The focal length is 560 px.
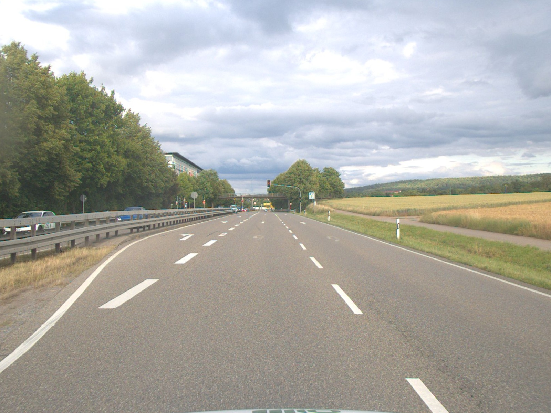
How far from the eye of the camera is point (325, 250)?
1930 centimetres

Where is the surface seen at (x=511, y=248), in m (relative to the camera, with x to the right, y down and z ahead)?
(9.90, 1.68, 23.50)

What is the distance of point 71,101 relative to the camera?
5164 centimetres

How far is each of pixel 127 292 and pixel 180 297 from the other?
120cm

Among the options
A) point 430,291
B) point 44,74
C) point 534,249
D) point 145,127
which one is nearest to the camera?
point 430,291

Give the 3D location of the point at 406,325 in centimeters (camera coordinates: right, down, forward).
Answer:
(168, 145, 718)

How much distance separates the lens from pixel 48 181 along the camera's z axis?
43.7 m

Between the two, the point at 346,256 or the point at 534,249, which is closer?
the point at 346,256

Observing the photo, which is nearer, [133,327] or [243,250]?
[133,327]

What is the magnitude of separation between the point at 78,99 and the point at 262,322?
157 feet

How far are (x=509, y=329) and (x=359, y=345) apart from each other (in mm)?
2214

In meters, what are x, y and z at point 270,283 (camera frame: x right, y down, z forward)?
(-0.09, 1.42, 10.73)

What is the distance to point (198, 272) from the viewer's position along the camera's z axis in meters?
12.6

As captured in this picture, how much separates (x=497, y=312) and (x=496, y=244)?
59.8ft

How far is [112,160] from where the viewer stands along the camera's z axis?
174ft

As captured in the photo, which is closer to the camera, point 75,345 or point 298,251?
point 75,345

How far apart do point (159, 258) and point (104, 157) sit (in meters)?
38.2

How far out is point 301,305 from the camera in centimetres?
858

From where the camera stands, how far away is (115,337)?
6.33 meters

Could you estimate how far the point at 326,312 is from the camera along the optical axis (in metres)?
7.97

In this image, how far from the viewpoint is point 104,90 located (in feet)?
192

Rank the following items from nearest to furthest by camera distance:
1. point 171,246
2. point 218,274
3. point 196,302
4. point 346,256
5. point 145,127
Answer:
point 196,302, point 218,274, point 346,256, point 171,246, point 145,127

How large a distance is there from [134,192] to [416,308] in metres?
69.6
